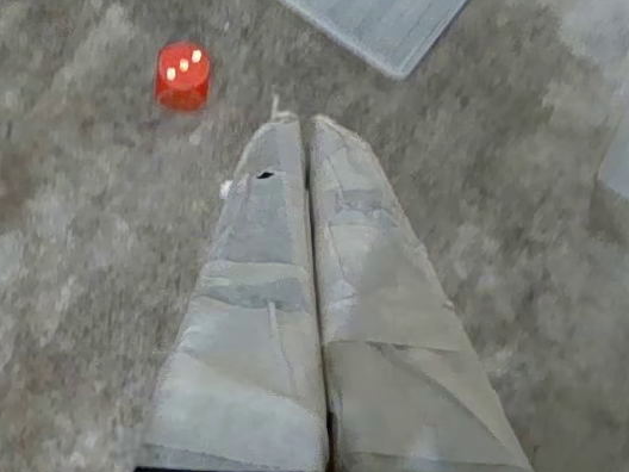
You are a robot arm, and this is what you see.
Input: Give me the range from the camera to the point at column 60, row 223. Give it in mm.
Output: about 669 millimeters
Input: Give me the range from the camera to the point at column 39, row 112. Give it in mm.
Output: about 692 millimeters
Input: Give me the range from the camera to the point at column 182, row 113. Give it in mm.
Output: about 720 millimeters
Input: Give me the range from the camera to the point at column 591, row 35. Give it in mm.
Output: about 835 millimeters
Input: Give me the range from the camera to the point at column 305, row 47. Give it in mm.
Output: about 765 millimeters
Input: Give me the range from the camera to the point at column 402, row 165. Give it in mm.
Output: about 744 millimeters
